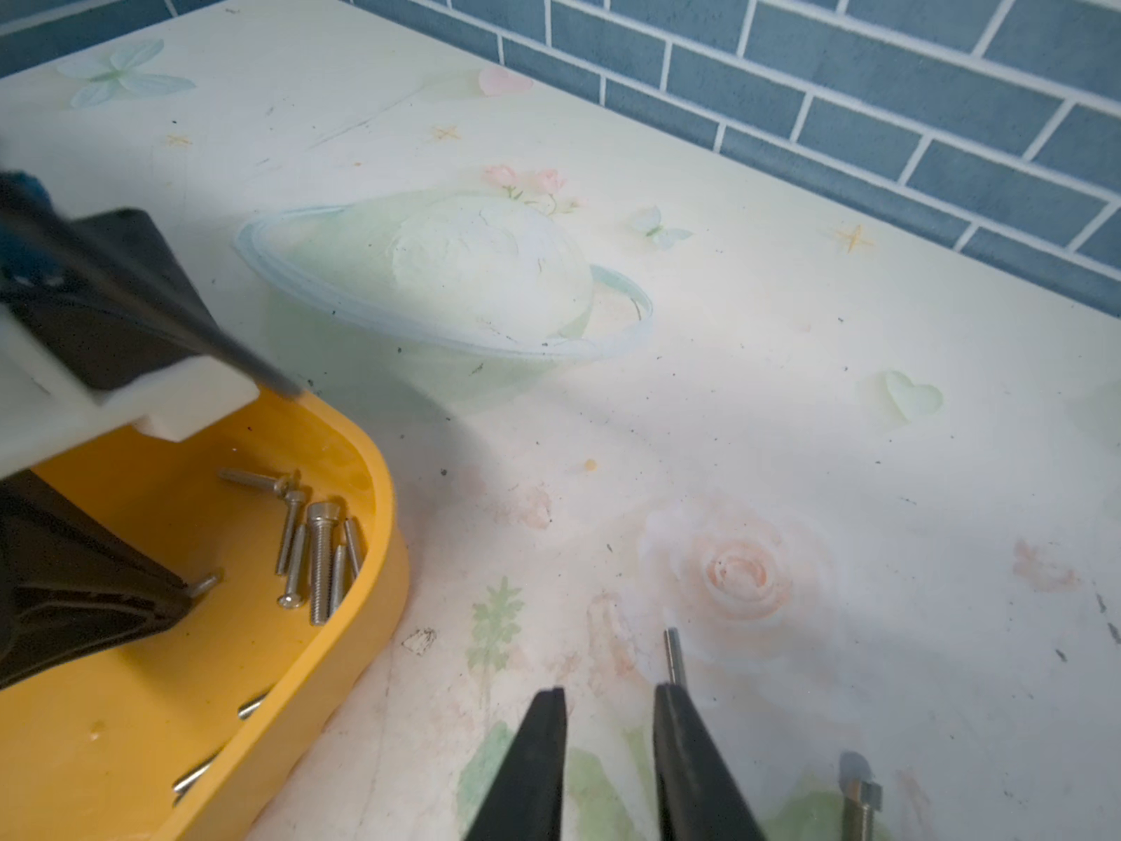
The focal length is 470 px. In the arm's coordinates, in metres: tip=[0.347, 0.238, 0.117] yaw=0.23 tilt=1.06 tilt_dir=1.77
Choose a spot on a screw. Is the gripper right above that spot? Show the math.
Screw: pixel (868, 809)
Spot straight below the gripper: (582, 738)
Gap right in the picture ≈ 0.105 m
Gap up in the picture ≈ -0.020 m
Picture right, in the arm's axes = (cos(yaw), sin(yaw)) = (cos(0.23), sin(0.23)) = (0.974, 0.228)
Picture up, in the arm's axes = (-sin(yaw), cos(yaw)) = (-0.228, 0.974)
Move = gap right × picture right + gap up × picture up = 0.105 × (0.974, 0.228) + (-0.020) × (-0.228, 0.974) = (0.107, 0.004) m
Target = tip + move = (0.347, 0.238) + (0.107, 0.004) = (0.454, 0.242) m
Distance to move = √(0.107² + 0.004²) = 0.107 m
Lined up (within 0.02 m)? 0.107 ≥ 0.02, so no
